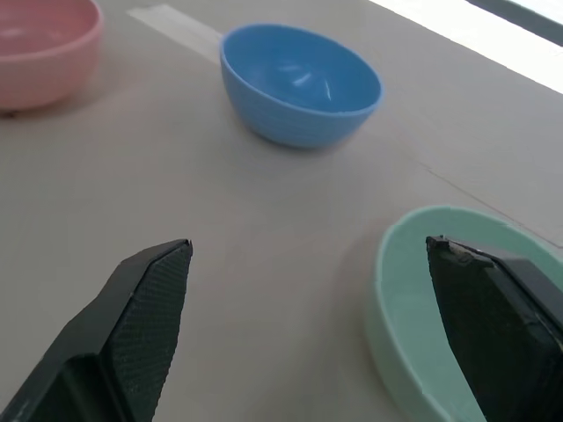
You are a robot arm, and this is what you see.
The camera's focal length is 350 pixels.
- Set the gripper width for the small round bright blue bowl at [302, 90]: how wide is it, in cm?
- 11.2 cm.
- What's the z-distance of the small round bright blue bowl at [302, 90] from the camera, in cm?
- 31.9 cm.
